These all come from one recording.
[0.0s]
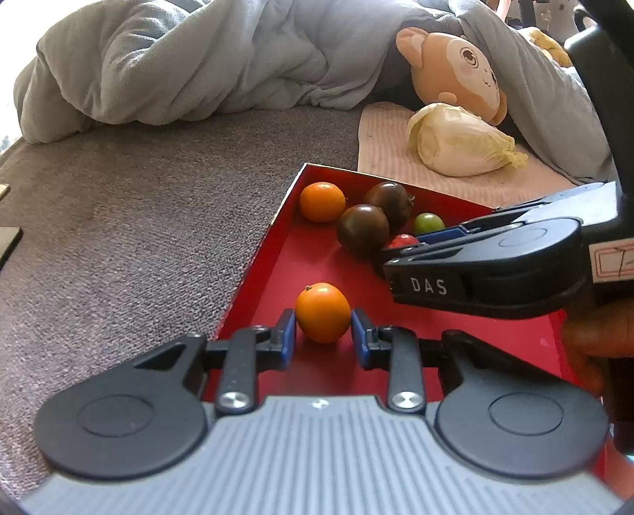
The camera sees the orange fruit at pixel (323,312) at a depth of 0.15 m.
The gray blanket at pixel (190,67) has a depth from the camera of 0.28 m.
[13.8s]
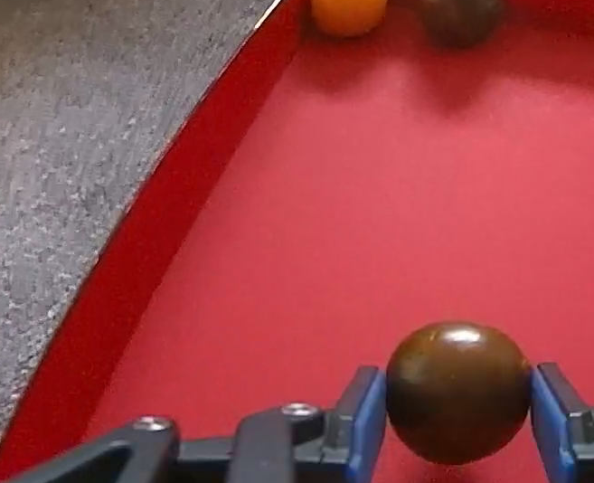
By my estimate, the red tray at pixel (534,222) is 0.23 m from the camera.
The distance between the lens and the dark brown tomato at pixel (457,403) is 0.14 m.
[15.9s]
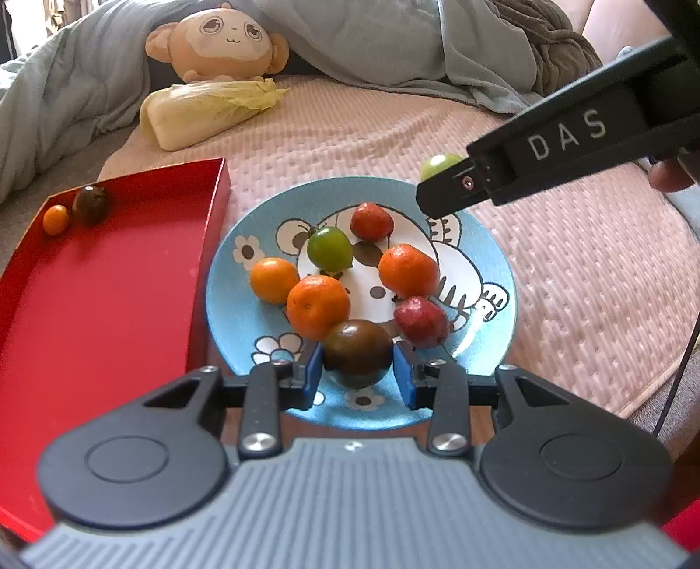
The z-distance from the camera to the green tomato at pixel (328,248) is 0.22 m.
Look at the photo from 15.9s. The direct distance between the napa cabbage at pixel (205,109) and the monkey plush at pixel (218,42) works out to 0.14 m.
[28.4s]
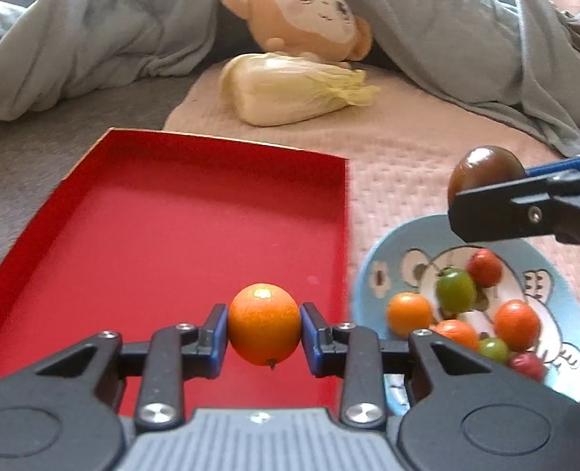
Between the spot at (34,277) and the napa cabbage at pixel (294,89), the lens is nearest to the spot at (34,277).
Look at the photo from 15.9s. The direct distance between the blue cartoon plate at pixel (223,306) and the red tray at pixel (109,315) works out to 0.11 m.
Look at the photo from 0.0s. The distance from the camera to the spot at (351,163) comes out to 0.32 m.
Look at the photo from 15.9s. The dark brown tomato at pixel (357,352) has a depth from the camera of 0.14 m.
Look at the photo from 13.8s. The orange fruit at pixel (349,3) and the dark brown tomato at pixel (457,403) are 0.22 m apart.
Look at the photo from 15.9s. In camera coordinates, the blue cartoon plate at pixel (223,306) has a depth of 0.19 m.
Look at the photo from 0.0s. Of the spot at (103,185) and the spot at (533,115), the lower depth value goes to the spot at (103,185).
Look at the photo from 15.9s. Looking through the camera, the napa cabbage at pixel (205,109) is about 0.33 m away.
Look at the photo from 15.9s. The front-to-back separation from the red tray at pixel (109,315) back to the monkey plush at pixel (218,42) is 0.16 m.
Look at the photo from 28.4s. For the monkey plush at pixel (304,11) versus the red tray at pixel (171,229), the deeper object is the monkey plush.
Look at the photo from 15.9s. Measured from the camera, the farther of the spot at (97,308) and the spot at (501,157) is the spot at (97,308).
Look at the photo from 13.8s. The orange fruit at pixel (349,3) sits 0.30 m from the camera.
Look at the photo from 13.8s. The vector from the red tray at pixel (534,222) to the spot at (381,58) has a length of 0.12 m.
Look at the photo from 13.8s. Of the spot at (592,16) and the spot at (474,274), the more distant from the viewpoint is the spot at (592,16).
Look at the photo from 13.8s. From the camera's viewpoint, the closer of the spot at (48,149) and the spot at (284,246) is the spot at (284,246).
